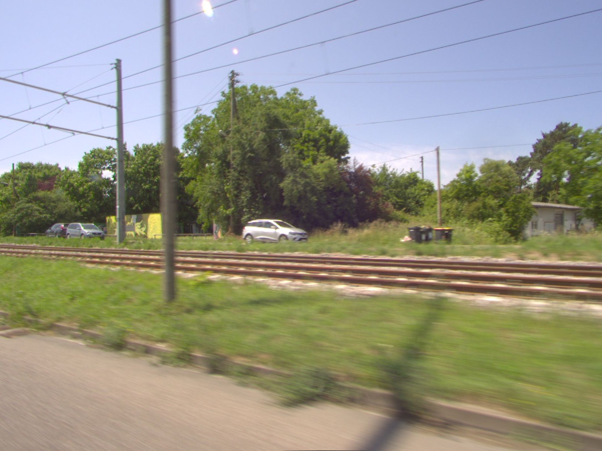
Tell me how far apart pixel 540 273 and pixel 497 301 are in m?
3.31

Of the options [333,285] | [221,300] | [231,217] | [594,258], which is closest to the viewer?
[221,300]

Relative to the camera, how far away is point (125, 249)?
61.9 feet

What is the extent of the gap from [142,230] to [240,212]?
26306mm

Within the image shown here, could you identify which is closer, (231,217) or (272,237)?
(272,237)

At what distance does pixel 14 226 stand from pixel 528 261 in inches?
2779

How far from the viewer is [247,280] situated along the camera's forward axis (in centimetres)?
705

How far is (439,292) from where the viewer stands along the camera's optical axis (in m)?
5.06

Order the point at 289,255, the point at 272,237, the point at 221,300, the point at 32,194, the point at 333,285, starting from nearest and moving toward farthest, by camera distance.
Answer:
the point at 221,300
the point at 333,285
the point at 289,255
the point at 272,237
the point at 32,194

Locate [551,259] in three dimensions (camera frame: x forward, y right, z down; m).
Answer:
(9.96, 7.06, 0.92)

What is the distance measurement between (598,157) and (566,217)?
29731mm

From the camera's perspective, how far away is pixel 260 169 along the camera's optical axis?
2524 centimetres

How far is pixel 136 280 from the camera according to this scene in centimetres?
772

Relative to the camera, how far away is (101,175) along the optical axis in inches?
2347

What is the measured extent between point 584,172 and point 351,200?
53.7ft

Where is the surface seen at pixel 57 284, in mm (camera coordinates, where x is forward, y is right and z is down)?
(7921, -4994, 1170)

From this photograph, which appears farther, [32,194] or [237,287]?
[32,194]

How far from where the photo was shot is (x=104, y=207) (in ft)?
203

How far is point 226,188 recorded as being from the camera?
86.2 ft

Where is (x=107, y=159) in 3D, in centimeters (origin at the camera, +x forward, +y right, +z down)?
(6131, -3086, -1007)

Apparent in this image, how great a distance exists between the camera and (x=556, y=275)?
7627 mm

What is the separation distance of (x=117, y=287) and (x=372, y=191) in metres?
25.6

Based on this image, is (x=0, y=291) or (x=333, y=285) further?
(x=0, y=291)
